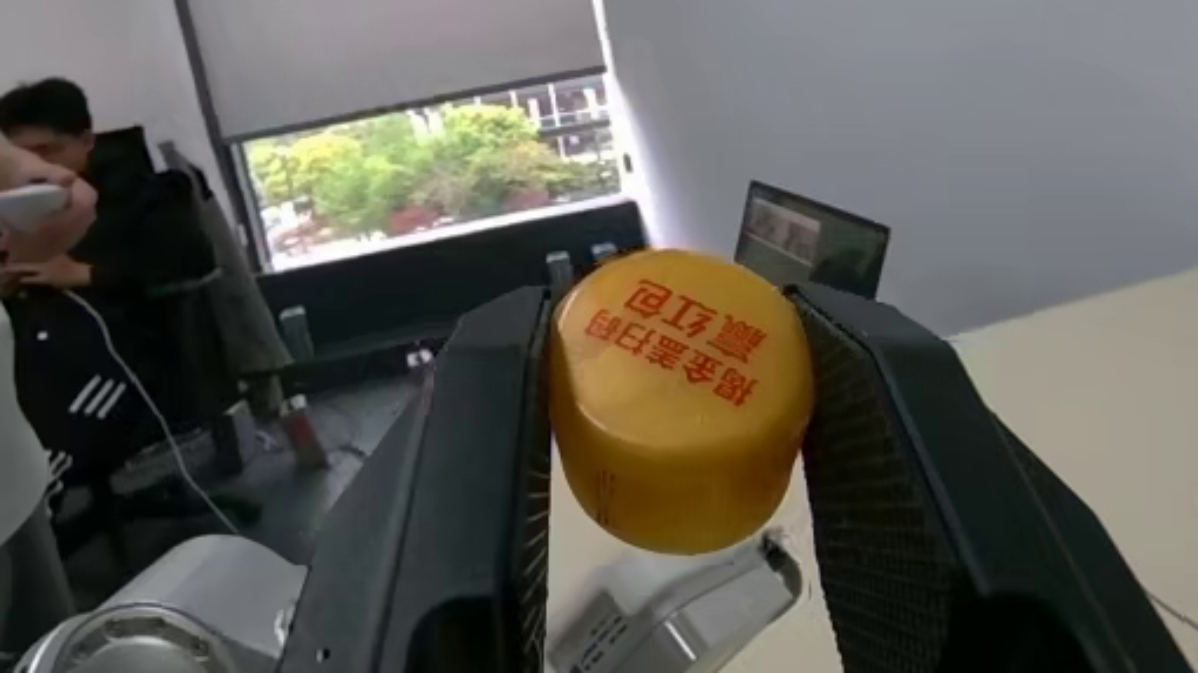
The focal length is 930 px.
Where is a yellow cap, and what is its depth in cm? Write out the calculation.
Position in the image: (681, 374)
Endpoints: (682, 252), (682, 552)
Apparent size = 552 - 252 = 300 px
Physical size: about 3.1 cm
Depth = focal length * physical size / apparent size = 930 * 3.1 / 300 = 9.6 cm
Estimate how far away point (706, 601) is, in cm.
16.5
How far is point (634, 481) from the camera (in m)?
0.085
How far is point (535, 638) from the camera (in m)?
0.070
